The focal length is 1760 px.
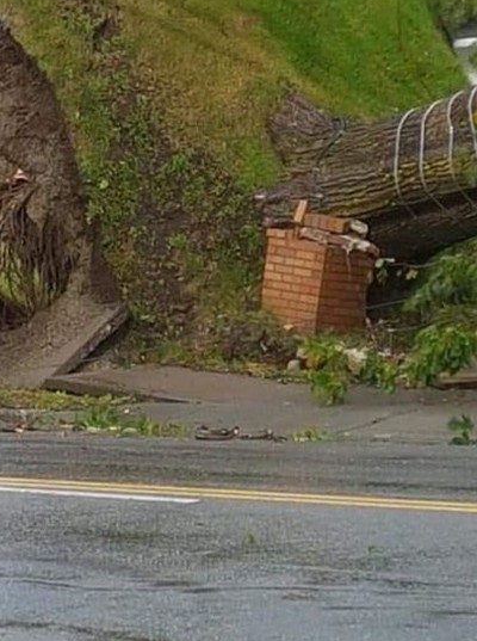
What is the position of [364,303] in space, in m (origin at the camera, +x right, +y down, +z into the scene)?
(1.22, -0.16, 17.08)

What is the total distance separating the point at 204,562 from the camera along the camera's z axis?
867cm

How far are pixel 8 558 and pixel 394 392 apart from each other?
6.93 meters

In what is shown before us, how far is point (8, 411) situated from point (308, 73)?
5.00m

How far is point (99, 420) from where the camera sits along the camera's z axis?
1478 centimetres

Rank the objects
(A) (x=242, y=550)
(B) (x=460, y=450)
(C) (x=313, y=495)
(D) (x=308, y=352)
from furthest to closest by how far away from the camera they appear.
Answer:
(D) (x=308, y=352) → (B) (x=460, y=450) → (C) (x=313, y=495) → (A) (x=242, y=550)

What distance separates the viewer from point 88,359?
17.1 m

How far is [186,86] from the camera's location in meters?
17.5

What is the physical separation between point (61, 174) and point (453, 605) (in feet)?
35.4

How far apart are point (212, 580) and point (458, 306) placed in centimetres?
744

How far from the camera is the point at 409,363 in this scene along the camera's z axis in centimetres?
1480

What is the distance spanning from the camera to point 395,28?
62.3ft

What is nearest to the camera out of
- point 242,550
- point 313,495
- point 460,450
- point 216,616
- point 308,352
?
point 216,616

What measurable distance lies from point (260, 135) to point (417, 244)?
193cm

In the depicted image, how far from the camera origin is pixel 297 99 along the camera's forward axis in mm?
17619

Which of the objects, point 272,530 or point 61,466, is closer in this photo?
point 272,530

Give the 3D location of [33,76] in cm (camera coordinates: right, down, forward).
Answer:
(-212, -252, 1818)

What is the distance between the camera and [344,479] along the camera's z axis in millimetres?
11208

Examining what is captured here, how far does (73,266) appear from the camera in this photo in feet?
58.9

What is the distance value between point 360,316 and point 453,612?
9.63m

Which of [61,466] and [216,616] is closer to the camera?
[216,616]

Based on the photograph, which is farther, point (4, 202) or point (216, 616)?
point (4, 202)

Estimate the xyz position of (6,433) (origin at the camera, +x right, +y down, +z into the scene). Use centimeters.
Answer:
(-189, 92, 1438)
